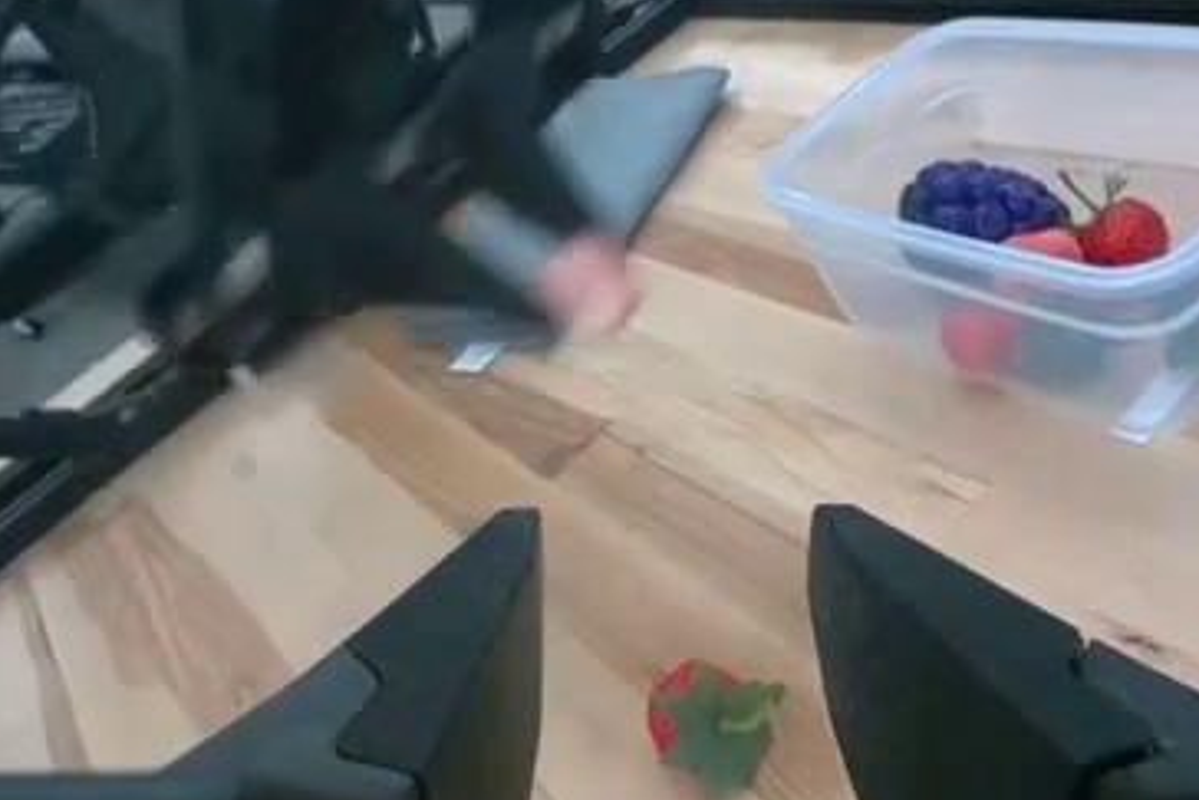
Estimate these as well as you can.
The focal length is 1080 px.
The real-world width of the strawberry at pixel (709, 706) is close to 3.9 cm.
Seen from the camera, the strawberry at pixel (709, 706) lies at a depth of 31.7 cm.
